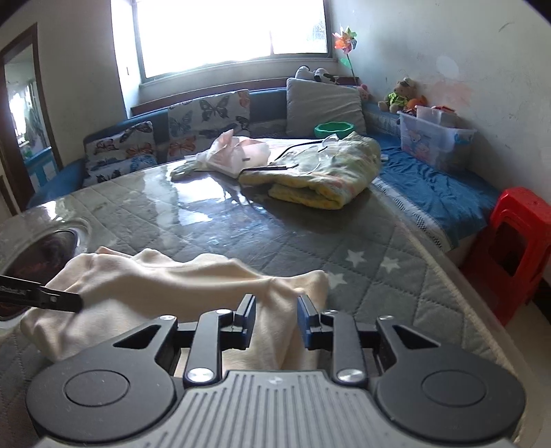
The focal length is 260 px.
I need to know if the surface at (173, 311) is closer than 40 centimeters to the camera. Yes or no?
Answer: Yes
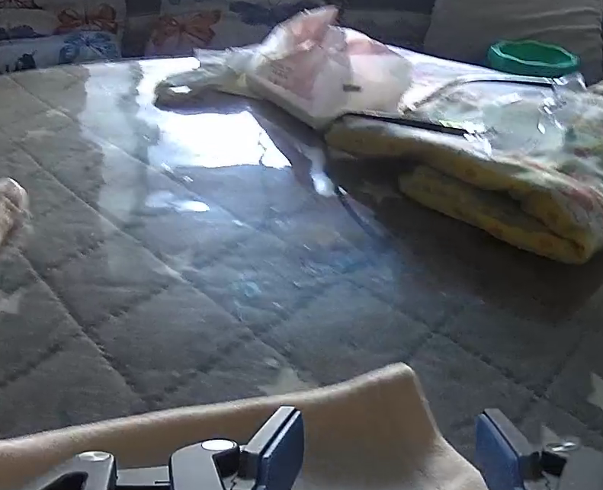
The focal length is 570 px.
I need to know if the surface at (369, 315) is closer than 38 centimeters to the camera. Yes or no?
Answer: Yes
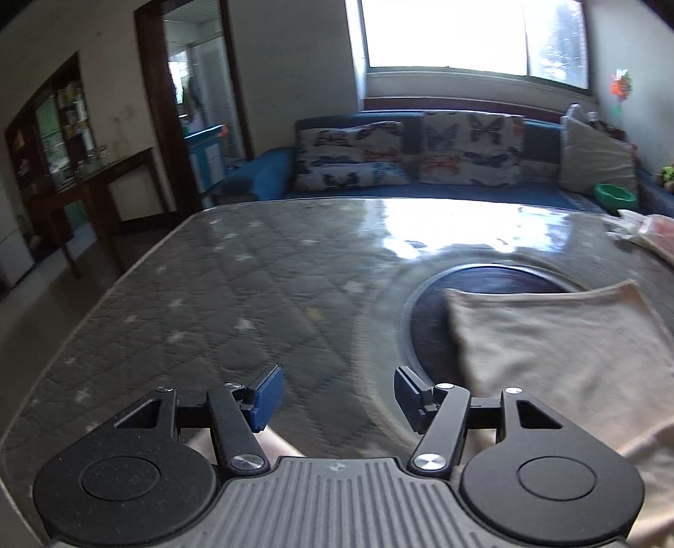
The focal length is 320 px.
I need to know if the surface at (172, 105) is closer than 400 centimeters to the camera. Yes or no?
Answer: Yes
